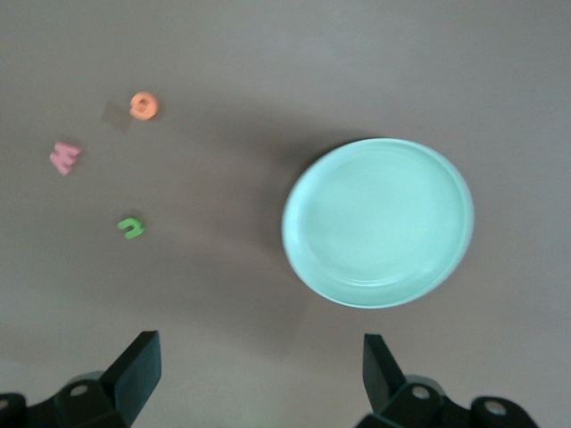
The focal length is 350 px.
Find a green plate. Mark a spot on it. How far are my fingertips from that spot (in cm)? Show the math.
Where the fingertips would meet: at (264, 341), depth ≈ 16.4 cm
Green plate: at (377, 220), depth ≈ 38.8 cm
Ahead = object depth - fingertip depth = 38.8 - 16.4 = 22.4 cm
Right of the fingertips ≈ 11.2 cm
Down from the fingertips ≈ -5.4 cm
Straight-line distance = √(ahead² + right² + down²) = √(22.4² + 11.2² + (-5.4)²) = 25.6 cm
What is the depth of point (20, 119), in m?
0.375
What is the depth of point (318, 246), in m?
0.400
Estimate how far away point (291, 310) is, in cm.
44.3
